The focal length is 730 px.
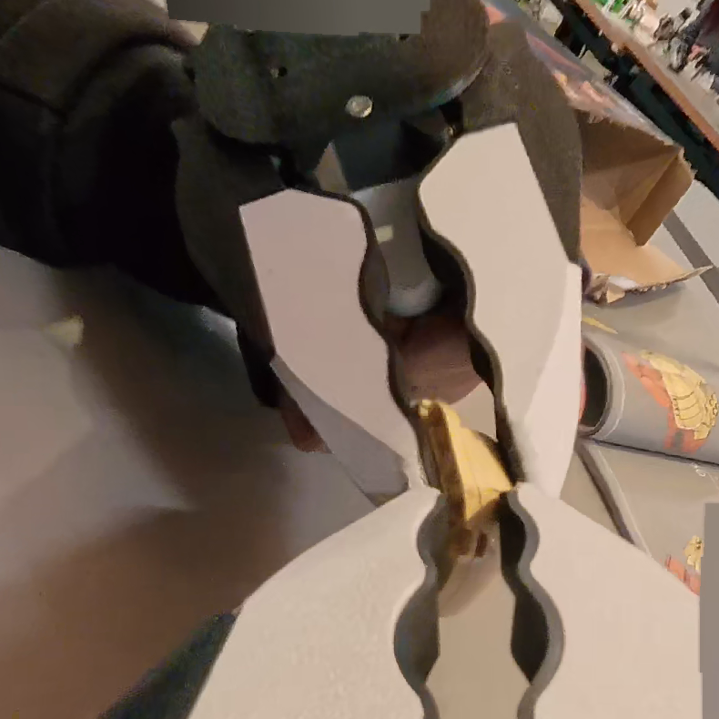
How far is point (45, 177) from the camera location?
0.278 metres

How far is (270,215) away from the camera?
0.187 meters

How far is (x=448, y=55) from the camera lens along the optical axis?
0.194 metres

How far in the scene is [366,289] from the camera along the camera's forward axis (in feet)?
0.577
